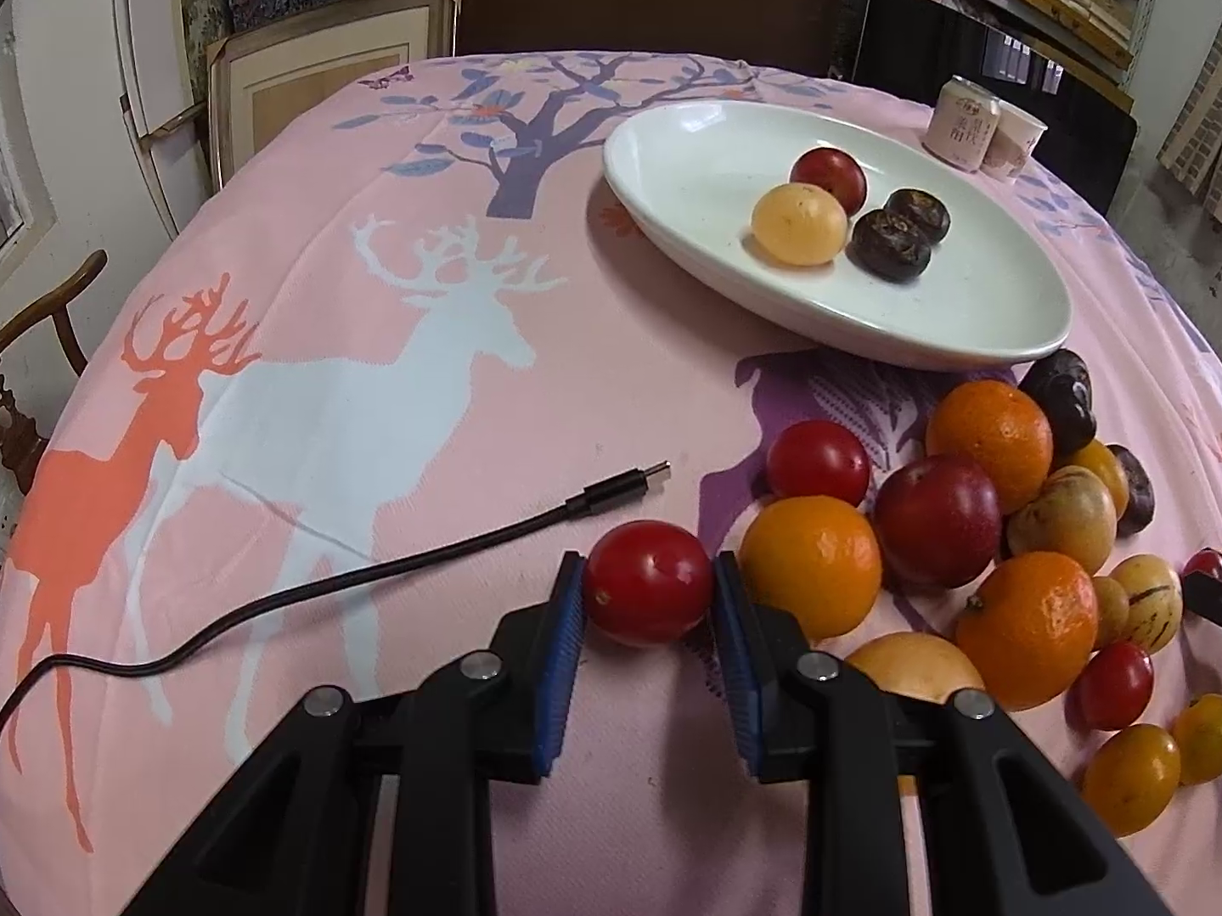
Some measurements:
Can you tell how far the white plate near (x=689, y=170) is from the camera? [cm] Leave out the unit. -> 26.3
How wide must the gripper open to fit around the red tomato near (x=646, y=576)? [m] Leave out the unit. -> 0.028
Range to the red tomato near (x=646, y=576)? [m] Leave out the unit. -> 0.106
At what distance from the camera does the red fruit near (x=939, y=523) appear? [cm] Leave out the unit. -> 12.0
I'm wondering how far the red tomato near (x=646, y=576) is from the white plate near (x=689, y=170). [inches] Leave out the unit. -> 9.4
